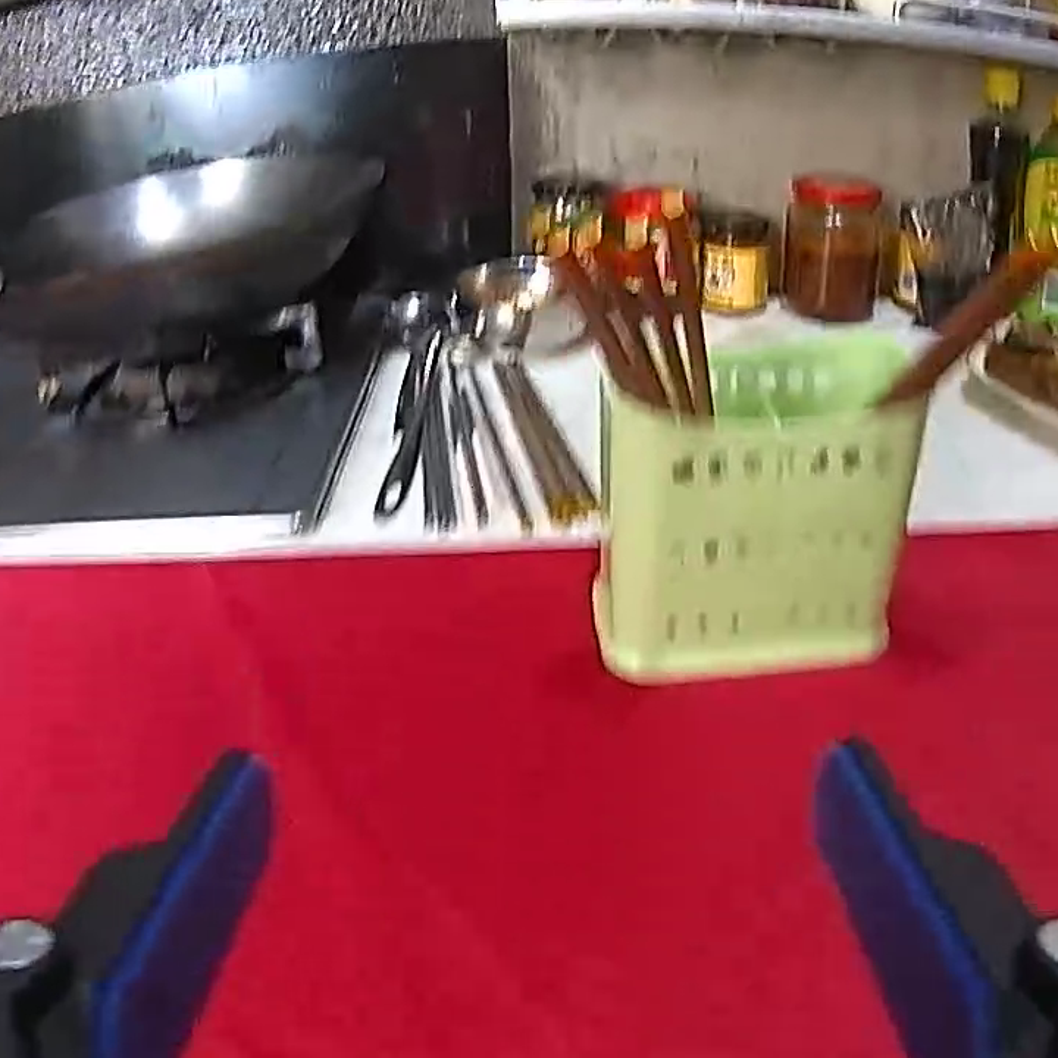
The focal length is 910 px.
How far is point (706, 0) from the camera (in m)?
0.63
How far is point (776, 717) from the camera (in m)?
0.39
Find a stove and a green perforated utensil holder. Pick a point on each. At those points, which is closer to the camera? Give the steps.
Stove: at (229, 404), depth ≈ 65.8 cm
Green perforated utensil holder: at (751, 544), depth ≈ 37.8 cm
Depths: 37.8 < 65.8
Closer to the camera: green perforated utensil holder
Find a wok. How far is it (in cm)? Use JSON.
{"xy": [147, 278], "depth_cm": 50.3}
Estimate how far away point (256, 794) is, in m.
0.10
